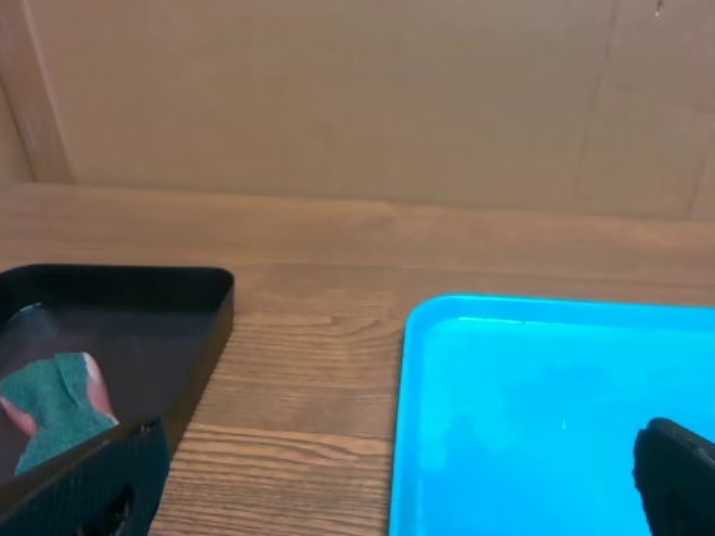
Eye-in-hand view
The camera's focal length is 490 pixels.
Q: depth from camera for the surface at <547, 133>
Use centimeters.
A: 55.7cm
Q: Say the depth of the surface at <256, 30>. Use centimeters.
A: 55.9cm
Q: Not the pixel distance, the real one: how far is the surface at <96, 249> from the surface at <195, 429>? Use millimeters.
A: 294mm
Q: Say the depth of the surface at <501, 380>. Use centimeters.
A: 33.5cm
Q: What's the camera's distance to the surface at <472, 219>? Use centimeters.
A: 57.2cm
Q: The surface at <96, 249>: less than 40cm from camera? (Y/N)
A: N
